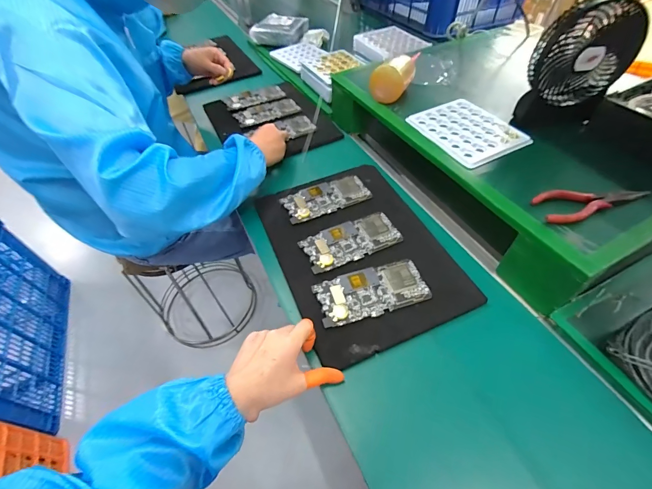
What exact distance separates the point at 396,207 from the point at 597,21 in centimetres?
35.8

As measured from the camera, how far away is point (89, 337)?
46.77 inches

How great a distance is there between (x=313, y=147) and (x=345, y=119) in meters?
0.101

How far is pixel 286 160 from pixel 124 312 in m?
1.010

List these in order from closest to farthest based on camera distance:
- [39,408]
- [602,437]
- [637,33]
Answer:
[602,437], [637,33], [39,408]

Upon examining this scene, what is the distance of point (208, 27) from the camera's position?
132.7cm

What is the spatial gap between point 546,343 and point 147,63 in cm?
86.8

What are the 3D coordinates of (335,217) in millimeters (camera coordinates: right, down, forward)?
(16, -47, 551)

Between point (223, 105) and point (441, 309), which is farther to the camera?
point (223, 105)

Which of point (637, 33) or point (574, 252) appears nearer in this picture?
point (574, 252)

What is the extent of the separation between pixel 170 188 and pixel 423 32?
3.404 ft

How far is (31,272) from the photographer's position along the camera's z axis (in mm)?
1180

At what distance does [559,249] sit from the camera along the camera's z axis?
37.5 centimetres

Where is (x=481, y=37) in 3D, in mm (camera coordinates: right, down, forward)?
(395, -528, 814)

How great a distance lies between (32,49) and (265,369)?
457 millimetres

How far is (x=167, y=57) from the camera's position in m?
0.695

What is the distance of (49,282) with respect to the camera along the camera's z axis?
4.096 ft

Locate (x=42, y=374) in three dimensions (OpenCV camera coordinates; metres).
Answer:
(-0.956, 0.438, 1.077)

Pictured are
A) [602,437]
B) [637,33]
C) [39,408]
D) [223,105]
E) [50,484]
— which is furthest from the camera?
[39,408]

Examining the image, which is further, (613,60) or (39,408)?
(39,408)

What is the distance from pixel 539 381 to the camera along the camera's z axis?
0.389 meters

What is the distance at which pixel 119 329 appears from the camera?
1.220 m

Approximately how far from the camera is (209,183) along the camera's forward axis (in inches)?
18.86
